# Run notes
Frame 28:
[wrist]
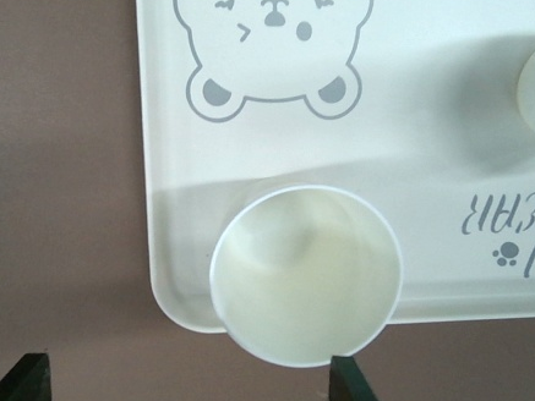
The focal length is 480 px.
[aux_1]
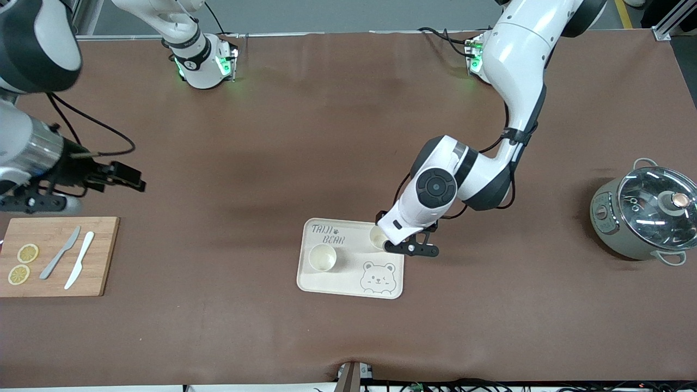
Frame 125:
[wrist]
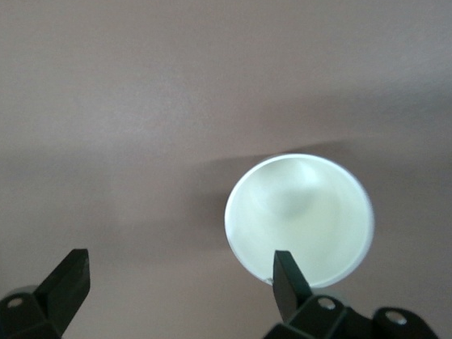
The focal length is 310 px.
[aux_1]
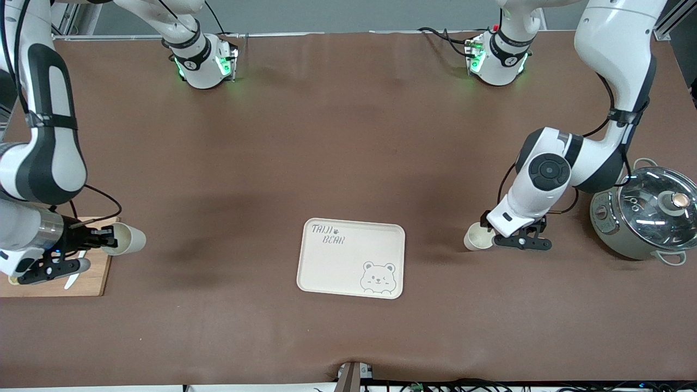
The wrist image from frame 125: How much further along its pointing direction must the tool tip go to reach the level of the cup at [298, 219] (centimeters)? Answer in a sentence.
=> The forward offset of the cup at [298, 219] from the gripper's fingertips along the gripper's pointing direction is 7.8 cm.
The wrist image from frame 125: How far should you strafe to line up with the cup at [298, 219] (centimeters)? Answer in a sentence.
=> Relative to the jaws, the side-to-side position of the cup at [298, 219] is 8.6 cm to the right.
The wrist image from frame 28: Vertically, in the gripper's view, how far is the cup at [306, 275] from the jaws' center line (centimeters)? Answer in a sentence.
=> In the gripper frame, the cup at [306, 275]'s up/down displacement from the approach line is 1.3 cm up.
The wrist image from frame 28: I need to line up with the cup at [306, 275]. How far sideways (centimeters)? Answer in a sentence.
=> Measured left/right from the fingertips, the cup at [306, 275] sits 5.8 cm to the right.
